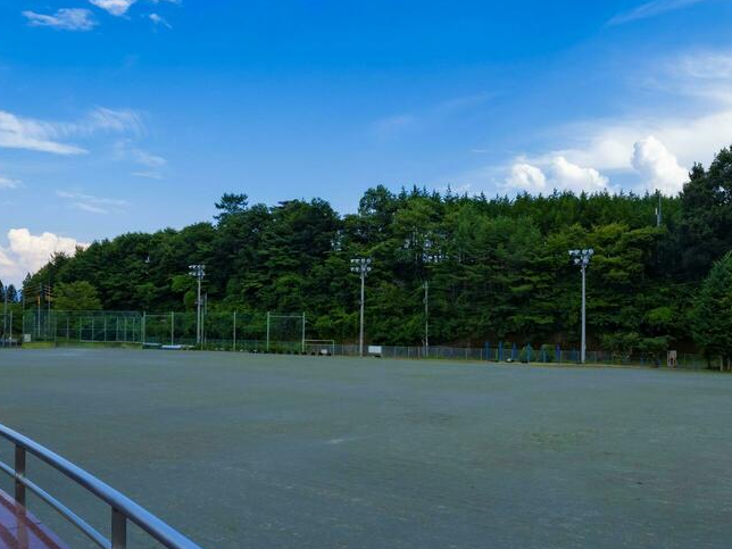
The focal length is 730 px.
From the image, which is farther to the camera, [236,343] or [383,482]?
[236,343]

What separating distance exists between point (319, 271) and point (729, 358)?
118 ft

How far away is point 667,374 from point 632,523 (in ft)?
98.9

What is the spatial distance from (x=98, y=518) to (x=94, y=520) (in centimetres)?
3

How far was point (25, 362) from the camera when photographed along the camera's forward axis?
3375 cm

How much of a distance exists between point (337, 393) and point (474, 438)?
8.01m

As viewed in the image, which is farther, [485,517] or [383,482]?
[383,482]

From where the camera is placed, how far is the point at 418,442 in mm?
10916

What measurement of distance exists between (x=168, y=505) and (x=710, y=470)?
6.59 metres

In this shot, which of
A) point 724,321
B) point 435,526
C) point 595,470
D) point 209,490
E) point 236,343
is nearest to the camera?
point 435,526

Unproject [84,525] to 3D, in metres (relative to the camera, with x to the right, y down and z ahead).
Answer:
(-1.19, 1.07, 3.04)

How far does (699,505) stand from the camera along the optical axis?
728 centimetres

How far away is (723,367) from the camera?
43449 mm

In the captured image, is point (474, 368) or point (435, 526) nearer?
point (435, 526)

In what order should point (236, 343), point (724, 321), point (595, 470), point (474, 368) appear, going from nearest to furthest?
point (595, 470) < point (474, 368) < point (724, 321) < point (236, 343)

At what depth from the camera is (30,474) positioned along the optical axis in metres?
8.23

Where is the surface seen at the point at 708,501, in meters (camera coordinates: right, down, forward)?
(3.45, 2.32, 7.44)

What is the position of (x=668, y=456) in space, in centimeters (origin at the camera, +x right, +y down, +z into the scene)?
(417, 254, 1016)

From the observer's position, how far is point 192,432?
11605 millimetres

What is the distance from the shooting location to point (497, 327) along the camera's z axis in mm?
55379

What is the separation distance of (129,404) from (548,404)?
9.58 metres

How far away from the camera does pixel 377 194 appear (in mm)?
73692

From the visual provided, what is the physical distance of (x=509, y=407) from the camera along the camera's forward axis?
53.5 ft
